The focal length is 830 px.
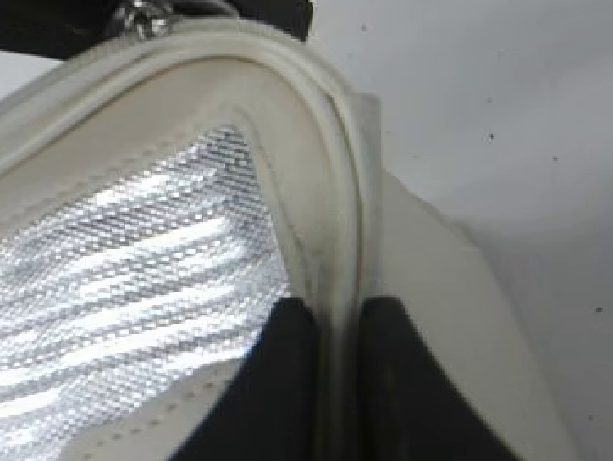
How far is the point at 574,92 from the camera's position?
0.851 feet

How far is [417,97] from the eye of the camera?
0.28 meters

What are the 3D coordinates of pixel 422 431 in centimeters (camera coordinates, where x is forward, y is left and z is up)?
(8.4, -1.2, -2.0)

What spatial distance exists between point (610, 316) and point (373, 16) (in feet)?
0.44

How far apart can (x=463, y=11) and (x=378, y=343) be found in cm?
20.8

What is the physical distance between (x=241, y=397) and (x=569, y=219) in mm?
182

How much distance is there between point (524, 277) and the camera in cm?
25.2

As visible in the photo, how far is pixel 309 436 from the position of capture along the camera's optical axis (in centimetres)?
9.3

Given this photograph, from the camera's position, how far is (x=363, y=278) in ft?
0.38

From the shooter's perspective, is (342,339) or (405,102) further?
(405,102)

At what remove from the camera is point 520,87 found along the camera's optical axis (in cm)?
26.7

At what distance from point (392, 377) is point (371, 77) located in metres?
0.21

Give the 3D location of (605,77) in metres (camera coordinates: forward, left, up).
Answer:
(0.256, -0.094, 0.048)

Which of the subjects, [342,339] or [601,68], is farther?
[601,68]

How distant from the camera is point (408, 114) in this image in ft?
0.93

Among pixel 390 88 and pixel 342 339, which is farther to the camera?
pixel 390 88

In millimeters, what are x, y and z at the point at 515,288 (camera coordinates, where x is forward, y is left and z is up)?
(252, -64, -18)

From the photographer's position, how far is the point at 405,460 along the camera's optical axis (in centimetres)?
7.9

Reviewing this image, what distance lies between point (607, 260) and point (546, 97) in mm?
57

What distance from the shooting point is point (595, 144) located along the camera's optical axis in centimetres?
25.2

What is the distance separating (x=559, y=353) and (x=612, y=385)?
0.02m
